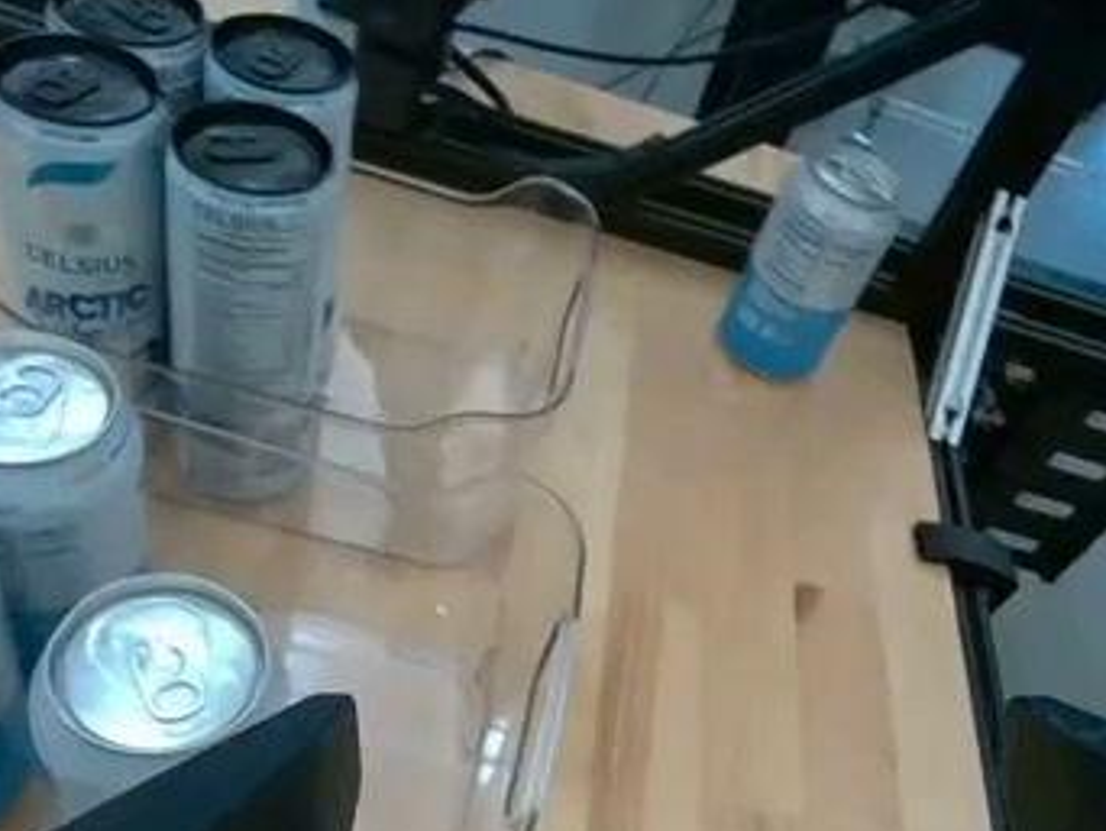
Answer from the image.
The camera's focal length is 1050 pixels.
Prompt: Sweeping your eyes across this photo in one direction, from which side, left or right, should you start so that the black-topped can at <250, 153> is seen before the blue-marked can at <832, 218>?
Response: Left

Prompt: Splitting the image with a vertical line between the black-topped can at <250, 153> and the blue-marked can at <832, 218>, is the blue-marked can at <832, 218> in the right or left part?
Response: Right

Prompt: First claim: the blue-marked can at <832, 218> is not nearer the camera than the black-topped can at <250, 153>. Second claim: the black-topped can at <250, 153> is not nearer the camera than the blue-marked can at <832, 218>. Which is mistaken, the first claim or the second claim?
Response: The second claim

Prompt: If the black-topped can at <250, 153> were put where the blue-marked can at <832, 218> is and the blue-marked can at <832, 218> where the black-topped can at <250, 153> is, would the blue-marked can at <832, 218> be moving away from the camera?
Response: No

